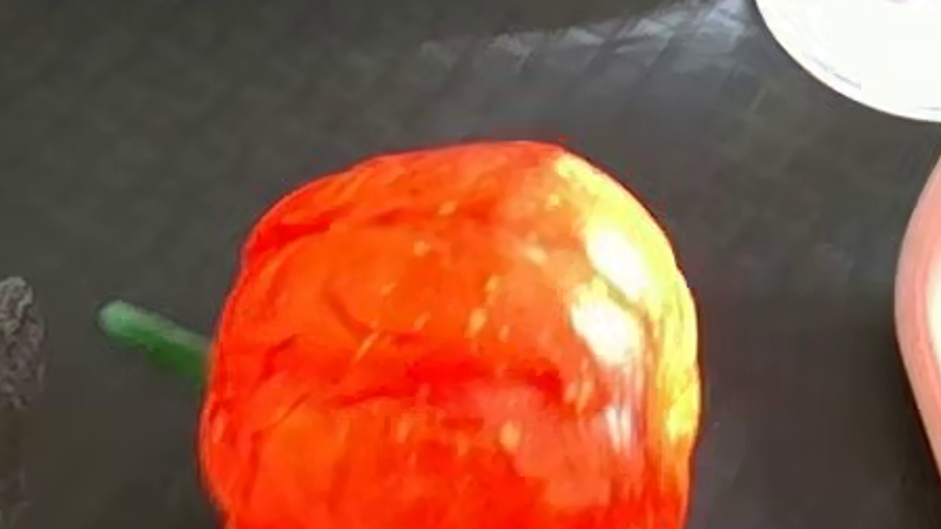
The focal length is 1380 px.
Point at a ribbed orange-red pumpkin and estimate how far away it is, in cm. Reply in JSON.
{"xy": [456, 397], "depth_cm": 15.0}
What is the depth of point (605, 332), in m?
0.158
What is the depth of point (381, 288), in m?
0.154
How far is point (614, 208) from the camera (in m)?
0.169
